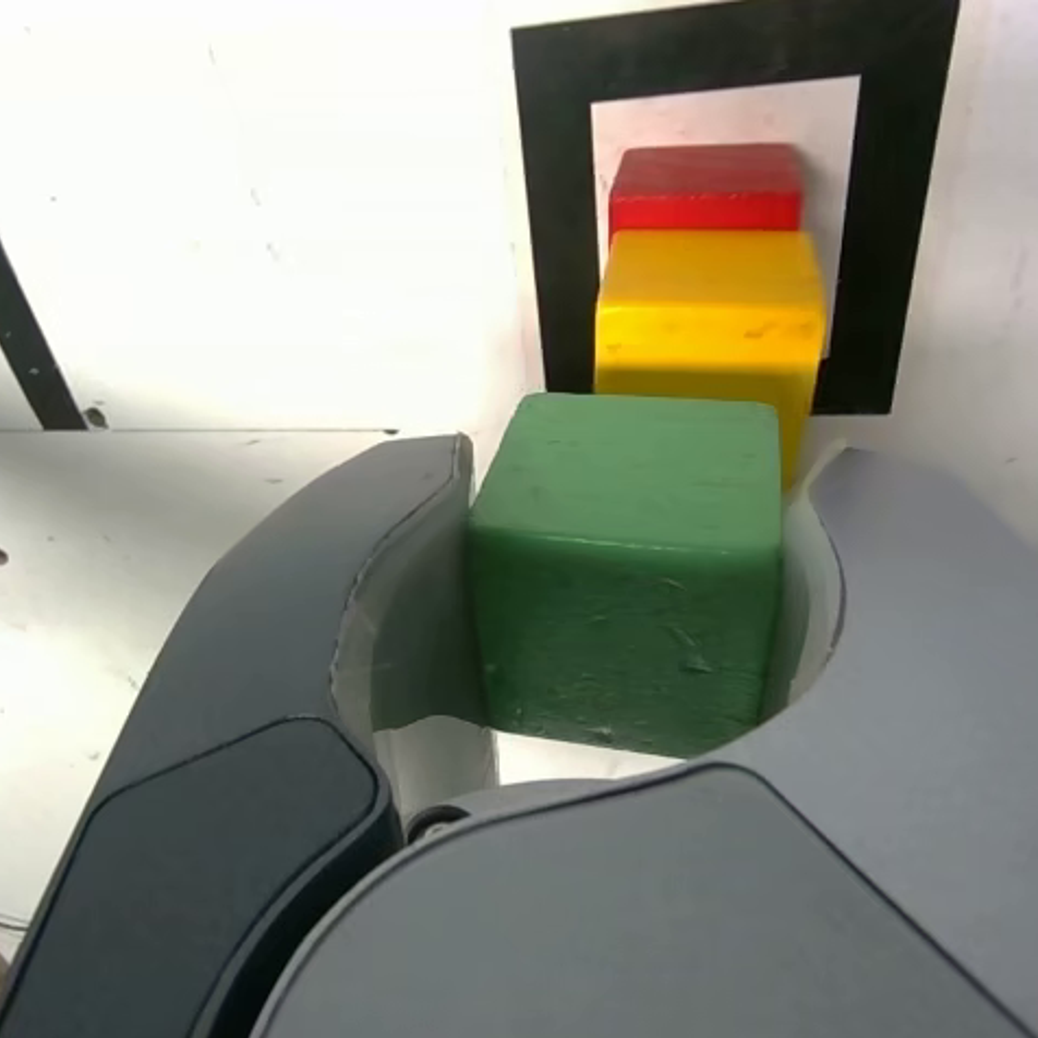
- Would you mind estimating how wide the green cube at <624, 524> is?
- around 0.038 meters
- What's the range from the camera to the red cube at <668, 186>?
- around 0.184 meters
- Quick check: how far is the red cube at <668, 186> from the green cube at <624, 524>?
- around 0.109 meters
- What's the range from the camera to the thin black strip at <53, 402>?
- around 0.305 meters
